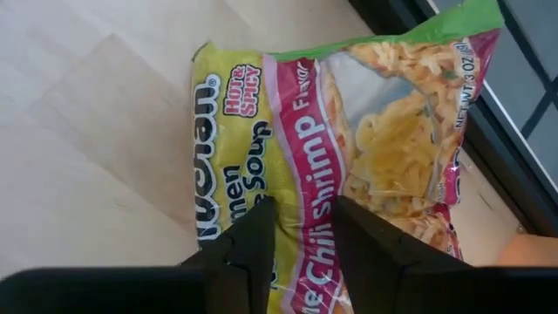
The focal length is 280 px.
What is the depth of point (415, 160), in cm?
10.6
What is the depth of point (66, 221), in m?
0.111
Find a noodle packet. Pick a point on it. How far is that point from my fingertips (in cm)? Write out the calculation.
Where the fingertips would meet: at (306, 209), depth ~ 11.0 cm
Noodle packet: at (328, 121), depth ~ 9.9 cm
Forward = object depth - fingertip depth = 9.9 - 11.0 = -1.1 cm
Right of the fingertips ~ 0.7 cm
Down from the fingertips ~ -3.2 cm
Straight-line distance = sqrt(forward**2 + right**2 + down**2) = sqrt((-1.1)**2 + 0.7**2 + (-3.2)**2) = 3.5 cm
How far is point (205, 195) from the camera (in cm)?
10.0
